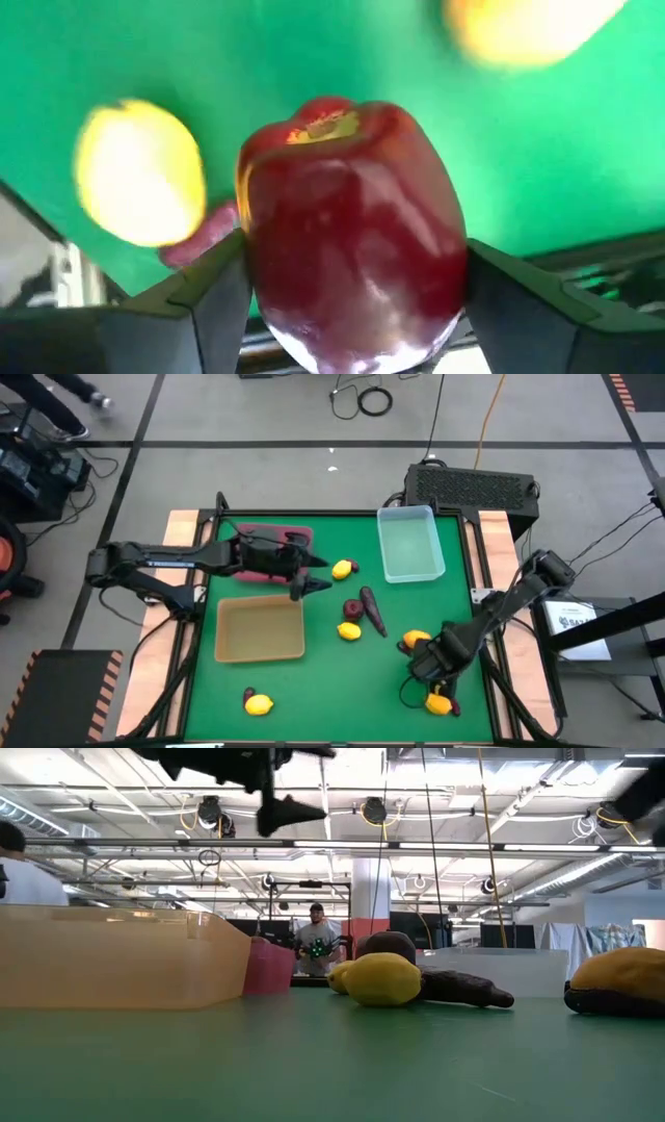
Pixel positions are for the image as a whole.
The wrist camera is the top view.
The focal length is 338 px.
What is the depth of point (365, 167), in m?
0.073
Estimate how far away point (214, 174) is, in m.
0.187
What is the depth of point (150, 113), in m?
0.136
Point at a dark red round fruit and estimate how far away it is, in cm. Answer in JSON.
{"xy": [348, 239], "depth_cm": 7.5}
